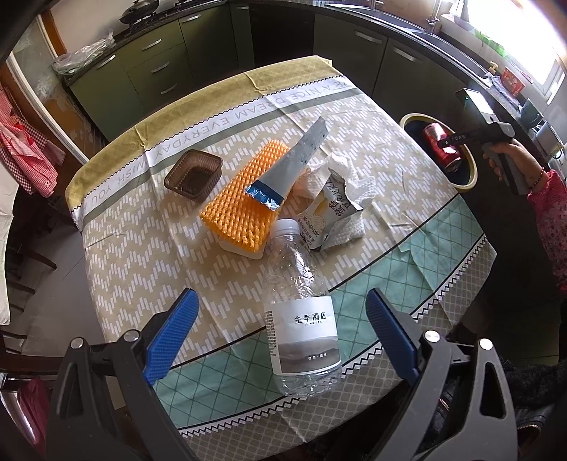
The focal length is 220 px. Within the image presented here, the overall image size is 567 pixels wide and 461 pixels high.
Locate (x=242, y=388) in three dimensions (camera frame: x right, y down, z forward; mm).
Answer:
(-43, 174, 195)

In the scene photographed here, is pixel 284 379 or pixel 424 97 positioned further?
pixel 424 97

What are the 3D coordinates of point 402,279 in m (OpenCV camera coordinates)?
(0.149, 0.058, 0.235)

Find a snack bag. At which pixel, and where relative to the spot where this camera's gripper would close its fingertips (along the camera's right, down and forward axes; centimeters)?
(333, 213), offset (5.2, -5.4, 8.2)

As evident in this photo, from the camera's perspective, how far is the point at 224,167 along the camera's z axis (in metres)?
0.298

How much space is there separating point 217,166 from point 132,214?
0.506 ft

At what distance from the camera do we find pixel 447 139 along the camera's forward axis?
320 millimetres

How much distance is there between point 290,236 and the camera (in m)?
0.223

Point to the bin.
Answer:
[471,170]

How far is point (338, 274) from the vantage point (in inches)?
9.48

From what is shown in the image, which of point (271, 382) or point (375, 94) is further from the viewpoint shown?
point (375, 94)

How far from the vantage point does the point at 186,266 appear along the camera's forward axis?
24.3cm

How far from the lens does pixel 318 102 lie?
1.155 feet

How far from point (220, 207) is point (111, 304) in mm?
217

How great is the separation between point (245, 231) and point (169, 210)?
0.438 feet

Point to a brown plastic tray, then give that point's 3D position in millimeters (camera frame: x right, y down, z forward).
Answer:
(193, 175), at (-129, -83, 296)

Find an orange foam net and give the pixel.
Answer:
(245, 201)

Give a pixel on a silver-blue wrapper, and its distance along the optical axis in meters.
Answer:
[294,166], 0.224 meters

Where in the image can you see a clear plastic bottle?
[301, 316]

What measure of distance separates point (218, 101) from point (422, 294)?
461 millimetres

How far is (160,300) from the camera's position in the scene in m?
0.232

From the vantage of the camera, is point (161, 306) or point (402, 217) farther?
point (402, 217)

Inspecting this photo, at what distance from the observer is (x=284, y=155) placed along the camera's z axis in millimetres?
226
